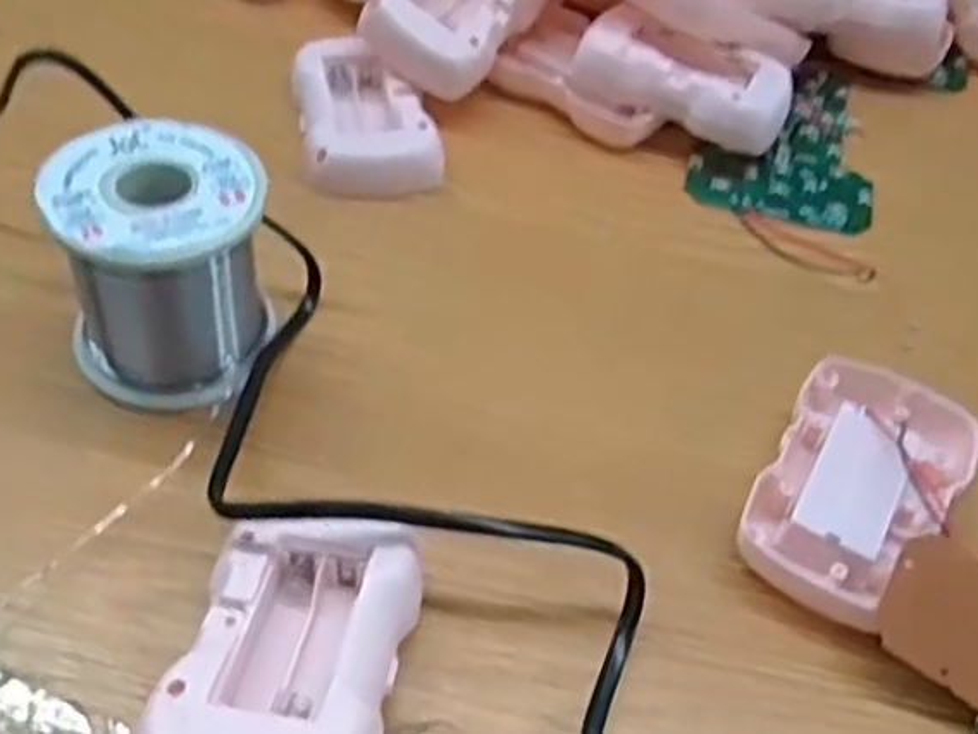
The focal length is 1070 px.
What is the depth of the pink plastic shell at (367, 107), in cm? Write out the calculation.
Endpoints: (358, 36), (358, 196)
True span ≈ 6.3 cm
Apparent span = 196 − 36 = 160 px
Depth = focal length × true span / apparent span = 1070 × 6.3 / 160 = 42.1 cm
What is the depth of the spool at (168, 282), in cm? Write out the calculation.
Endpoints: (153, 119), (153, 410)
True span ≈ 8.9 cm
Apparent span = 410 − 119 = 291 px
Depth = focal length × true span / apparent span = 1070 × 8.9 / 291 = 32.7 cm
